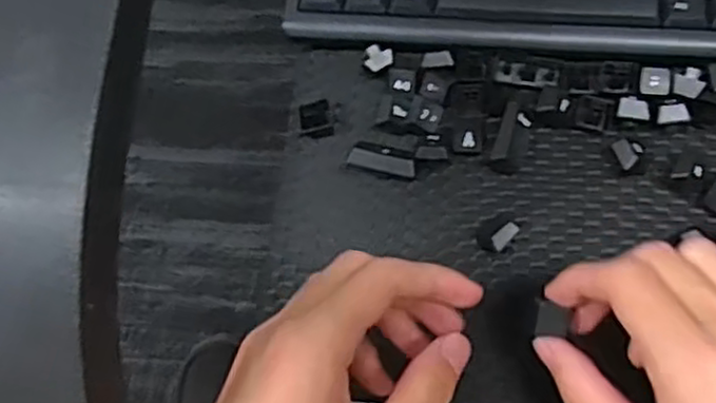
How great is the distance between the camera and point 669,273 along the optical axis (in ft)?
0.846

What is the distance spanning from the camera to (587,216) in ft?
1.214

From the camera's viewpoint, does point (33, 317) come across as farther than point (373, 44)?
No

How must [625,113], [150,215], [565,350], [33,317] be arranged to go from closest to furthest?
[33,317]
[565,350]
[625,113]
[150,215]

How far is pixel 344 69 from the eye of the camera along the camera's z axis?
0.416 metres

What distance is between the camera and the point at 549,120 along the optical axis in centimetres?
38.1

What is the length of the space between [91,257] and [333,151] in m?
0.209

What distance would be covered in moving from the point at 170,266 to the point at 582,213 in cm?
62.6

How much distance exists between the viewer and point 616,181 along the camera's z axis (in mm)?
372

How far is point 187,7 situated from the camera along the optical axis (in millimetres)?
972

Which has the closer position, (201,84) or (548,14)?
(548,14)

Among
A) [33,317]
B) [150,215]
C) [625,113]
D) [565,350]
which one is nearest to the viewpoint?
[33,317]

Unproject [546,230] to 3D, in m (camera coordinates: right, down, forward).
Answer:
(0.094, 0.014, 0.370)

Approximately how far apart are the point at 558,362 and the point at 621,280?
4.9 cm

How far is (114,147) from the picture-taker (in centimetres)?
22.0

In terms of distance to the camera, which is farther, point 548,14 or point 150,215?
point 150,215

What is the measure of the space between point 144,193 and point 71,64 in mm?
716

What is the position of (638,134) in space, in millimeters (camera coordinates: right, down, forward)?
(143, -35, 374)

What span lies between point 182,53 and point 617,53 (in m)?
0.685

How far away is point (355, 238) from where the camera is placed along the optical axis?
0.391m

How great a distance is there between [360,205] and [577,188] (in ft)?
0.366

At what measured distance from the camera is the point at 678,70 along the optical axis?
36.9 cm

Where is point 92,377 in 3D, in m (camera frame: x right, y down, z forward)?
(-0.070, 0.047, 0.215)
